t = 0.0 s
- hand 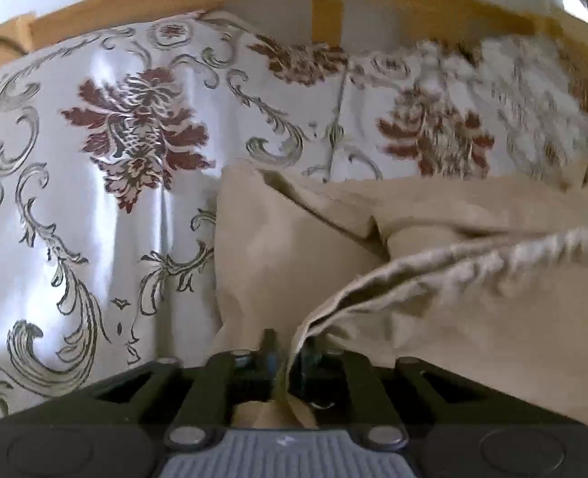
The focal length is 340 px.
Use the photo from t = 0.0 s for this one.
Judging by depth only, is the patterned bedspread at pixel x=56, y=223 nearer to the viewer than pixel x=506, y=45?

Yes.

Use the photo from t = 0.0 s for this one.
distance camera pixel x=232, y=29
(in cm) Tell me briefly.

It's about 42.8 cm away.

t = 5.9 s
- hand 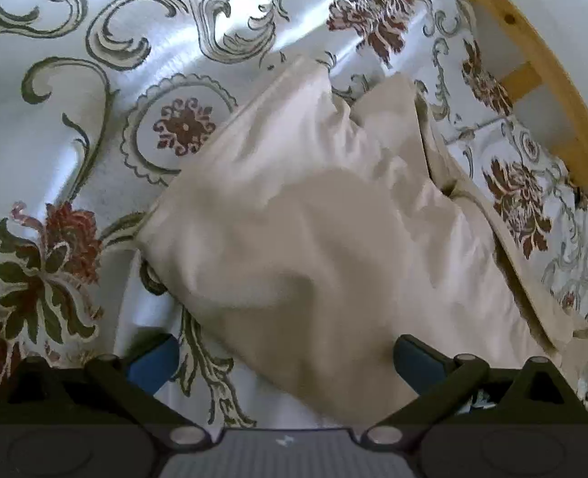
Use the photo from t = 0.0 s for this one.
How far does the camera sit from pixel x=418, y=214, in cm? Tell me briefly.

The depth is 23.6 cm.

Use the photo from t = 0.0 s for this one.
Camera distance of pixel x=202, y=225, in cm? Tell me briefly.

27.3 cm from the camera.

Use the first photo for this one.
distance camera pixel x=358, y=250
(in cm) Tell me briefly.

The camera is 25.4 cm from pixel x=358, y=250.

